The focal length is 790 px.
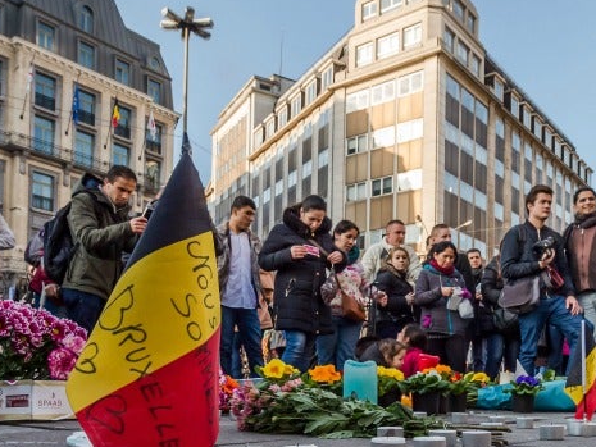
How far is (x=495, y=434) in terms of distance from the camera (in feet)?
10.7

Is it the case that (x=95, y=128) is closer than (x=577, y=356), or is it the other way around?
(x=577, y=356)

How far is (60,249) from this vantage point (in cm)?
570

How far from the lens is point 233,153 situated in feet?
195

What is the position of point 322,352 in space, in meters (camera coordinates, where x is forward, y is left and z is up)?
(7.24, -0.23, -1.20)

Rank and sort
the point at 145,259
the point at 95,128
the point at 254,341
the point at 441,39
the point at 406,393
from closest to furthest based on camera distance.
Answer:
the point at 145,259
the point at 406,393
the point at 254,341
the point at 441,39
the point at 95,128

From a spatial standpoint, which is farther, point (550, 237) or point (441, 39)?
point (441, 39)

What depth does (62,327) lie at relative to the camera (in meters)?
4.71

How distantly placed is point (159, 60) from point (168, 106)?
3.27 m

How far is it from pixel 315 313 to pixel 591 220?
2766mm

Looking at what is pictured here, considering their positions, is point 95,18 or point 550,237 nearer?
point 550,237

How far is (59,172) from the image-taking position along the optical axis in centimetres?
4363

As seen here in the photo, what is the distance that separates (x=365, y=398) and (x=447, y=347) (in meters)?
3.39

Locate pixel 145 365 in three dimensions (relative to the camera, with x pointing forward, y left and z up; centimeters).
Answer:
(174, 33, -31)

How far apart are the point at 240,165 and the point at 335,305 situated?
169ft

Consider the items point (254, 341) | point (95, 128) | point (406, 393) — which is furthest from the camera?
point (95, 128)

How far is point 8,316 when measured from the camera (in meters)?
4.49

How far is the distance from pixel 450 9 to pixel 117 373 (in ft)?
130

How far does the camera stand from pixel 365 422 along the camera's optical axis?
3.64 m

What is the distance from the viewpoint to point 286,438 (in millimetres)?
3652

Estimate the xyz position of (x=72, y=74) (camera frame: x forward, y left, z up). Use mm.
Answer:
(45263, 12788, 8441)

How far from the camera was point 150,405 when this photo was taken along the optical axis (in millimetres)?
1733

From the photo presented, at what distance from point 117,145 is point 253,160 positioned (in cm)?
1036
